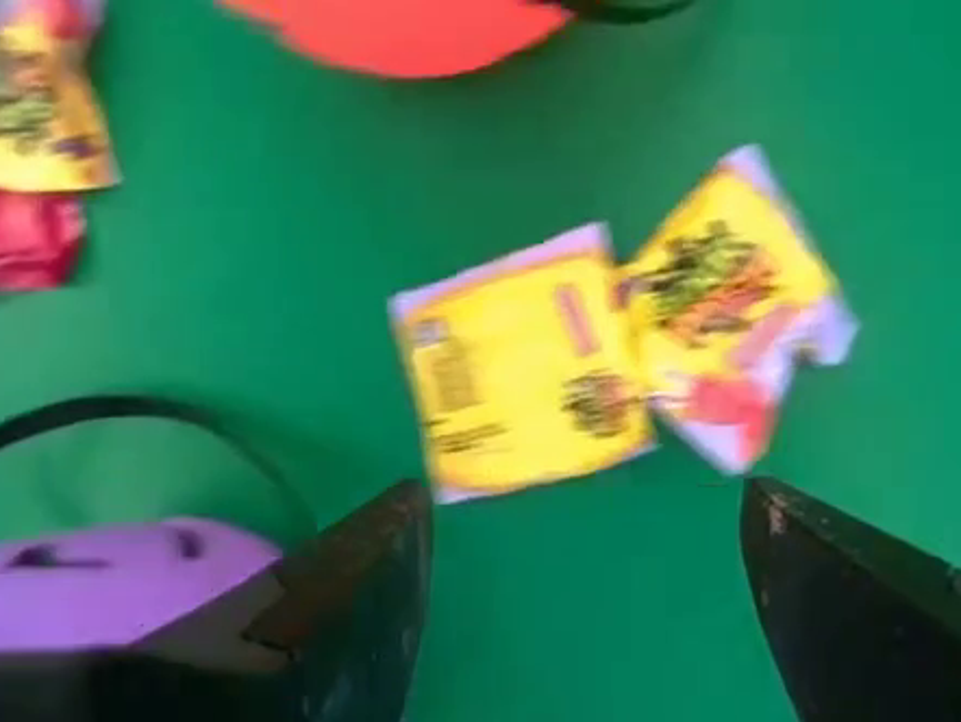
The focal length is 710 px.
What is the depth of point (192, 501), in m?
0.276
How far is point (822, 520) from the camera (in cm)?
8.5
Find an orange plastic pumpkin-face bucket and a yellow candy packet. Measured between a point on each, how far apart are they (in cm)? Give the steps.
Orange plastic pumpkin-face bucket: at (403, 40), depth ≈ 22.6 cm
Yellow candy packet: at (514, 338), depth ≈ 23.9 cm
Gap in the image plane ≈ 10.1 cm
Depth gap = 23.9 - 22.6 = 1.3 cm
Distance = √(gap in the image plane² + depth gap²) = √(10.1² + 1.3²) = 10.2 cm
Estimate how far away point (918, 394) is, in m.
0.226
